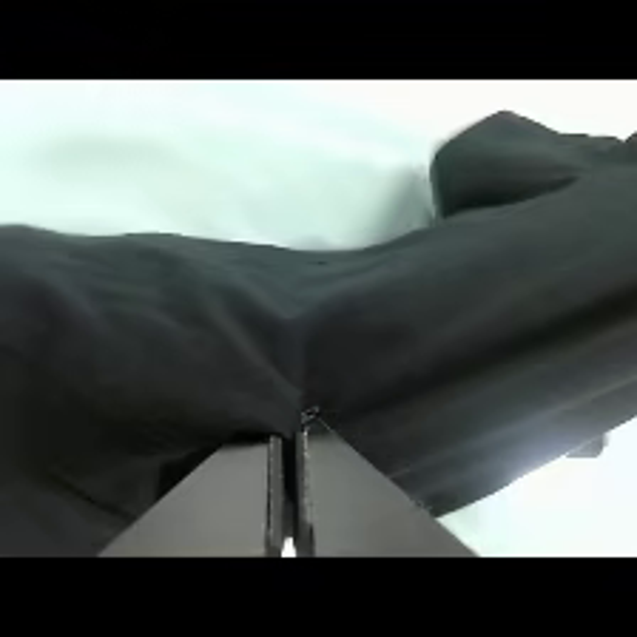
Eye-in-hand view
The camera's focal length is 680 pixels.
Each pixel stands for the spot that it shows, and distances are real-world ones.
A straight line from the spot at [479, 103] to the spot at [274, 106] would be 6 inches long.
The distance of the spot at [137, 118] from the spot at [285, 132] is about 3 inches.
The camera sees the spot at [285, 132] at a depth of 12 inches.
